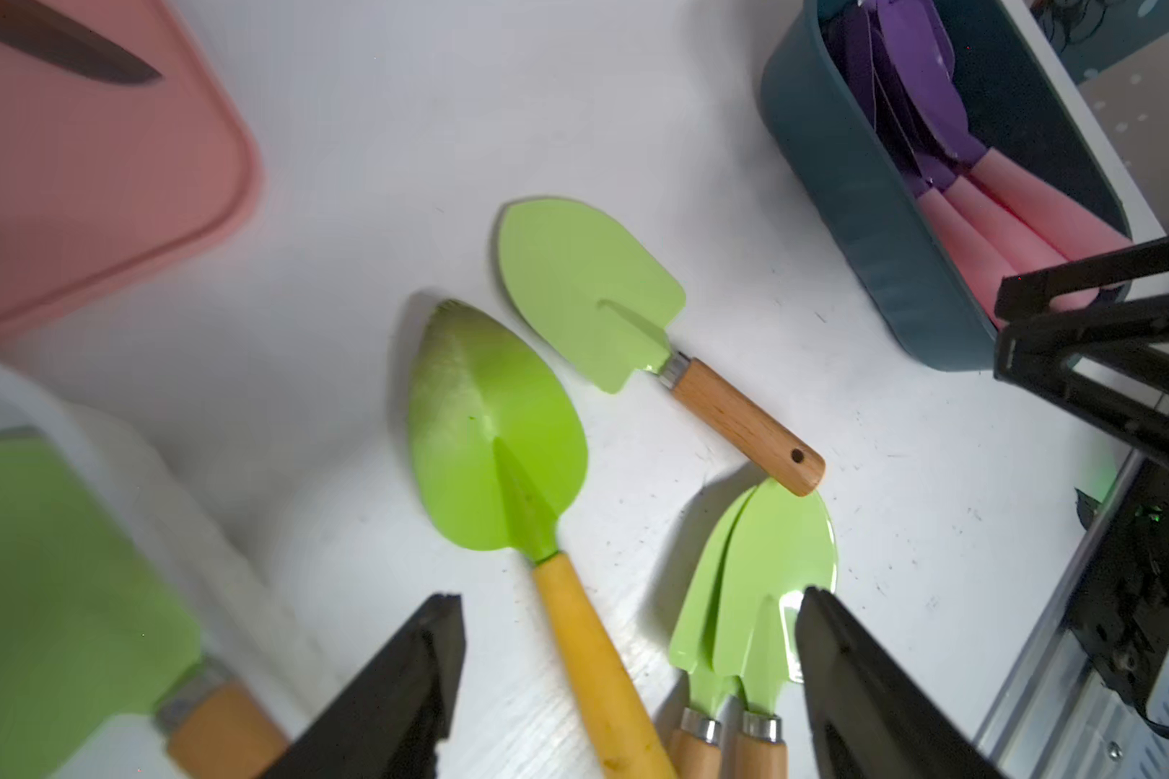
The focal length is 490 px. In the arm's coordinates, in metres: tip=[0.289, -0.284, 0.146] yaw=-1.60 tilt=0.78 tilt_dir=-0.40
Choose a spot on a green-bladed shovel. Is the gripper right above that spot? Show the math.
Green-bladed shovel: at (498, 443)
Spot straight below the gripper: (533, 531)
Gap right in the picture ≈ -0.017 m
Gap up in the picture ≈ 0.035 m
Picture right, in the arm's axes = (cos(yaw), sin(yaw)) = (cos(-1.60), sin(-1.60)) = (-0.029, -1.000)
Picture up, in the arm's axes = (-sin(yaw), cos(yaw)) = (1.000, -0.029)
Move = gap right · picture right + gap up · picture up = -0.017 · (-0.029, -1.000) + 0.035 · (1.000, -0.029) = (0.035, 0.016) m
Target = tip + move = (0.289, -0.284) + (0.035, 0.016) = (0.324, -0.268) m
Length of the move = √(0.035² + 0.016²) = 0.038 m
Lined up (within 0.02 m)? 0.038 ≥ 0.02, so no
